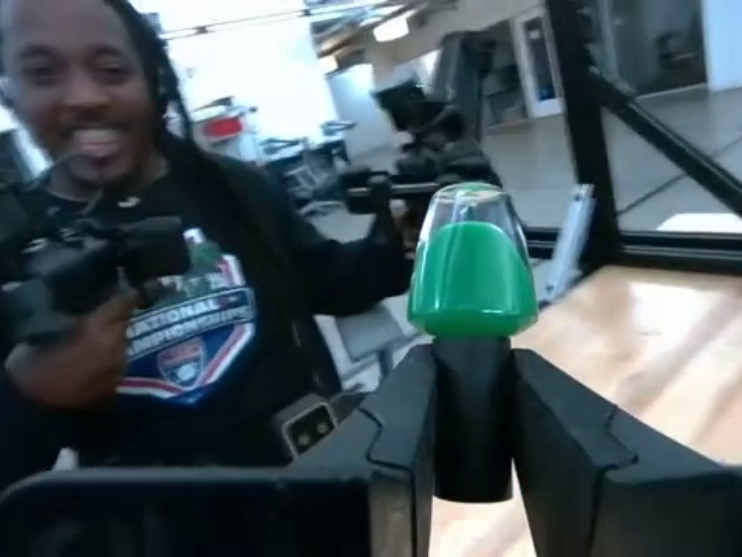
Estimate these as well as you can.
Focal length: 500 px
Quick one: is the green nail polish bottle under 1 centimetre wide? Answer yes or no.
No.
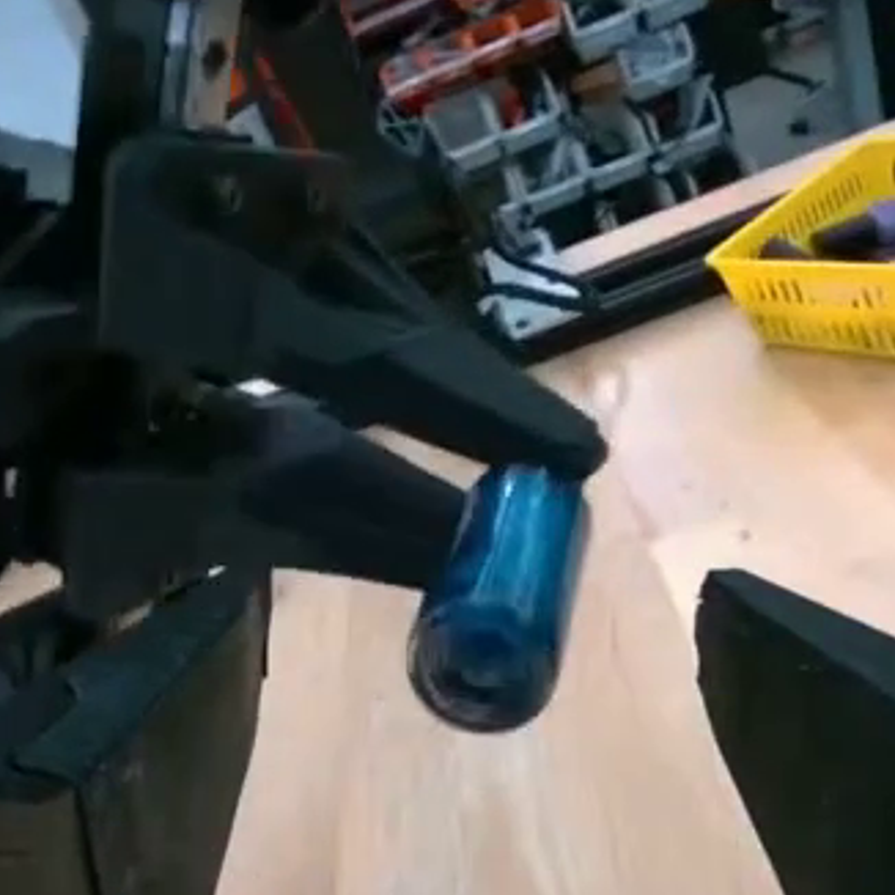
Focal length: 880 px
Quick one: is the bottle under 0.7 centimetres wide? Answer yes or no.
No.
